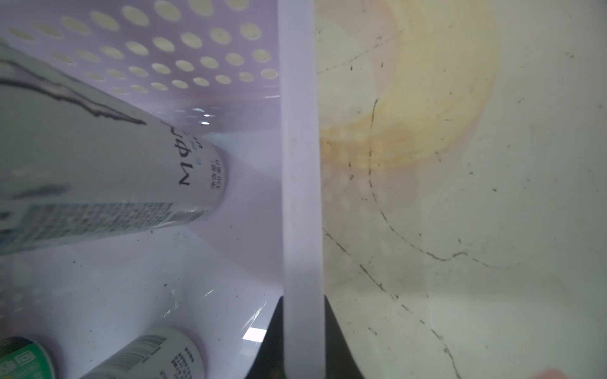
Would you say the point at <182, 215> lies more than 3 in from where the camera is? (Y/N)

Y

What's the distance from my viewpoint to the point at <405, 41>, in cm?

14.2 cm

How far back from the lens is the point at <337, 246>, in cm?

13.9 cm

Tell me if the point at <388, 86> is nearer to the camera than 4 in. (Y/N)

N

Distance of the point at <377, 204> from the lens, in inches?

5.4 in

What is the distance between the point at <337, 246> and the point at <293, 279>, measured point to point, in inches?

3.4 in

